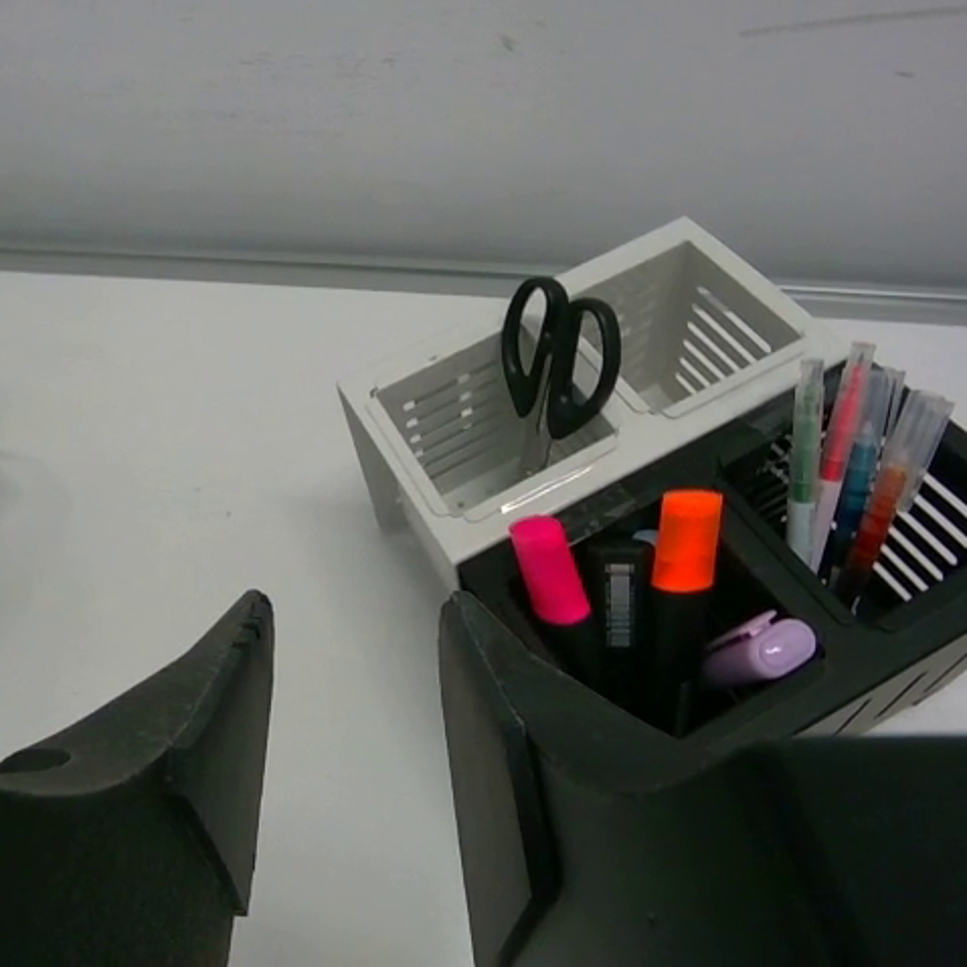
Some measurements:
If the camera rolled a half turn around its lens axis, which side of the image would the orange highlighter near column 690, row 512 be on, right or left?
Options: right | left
left
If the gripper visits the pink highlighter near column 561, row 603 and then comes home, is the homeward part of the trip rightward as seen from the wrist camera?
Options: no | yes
no
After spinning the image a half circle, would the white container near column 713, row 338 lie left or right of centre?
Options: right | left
left
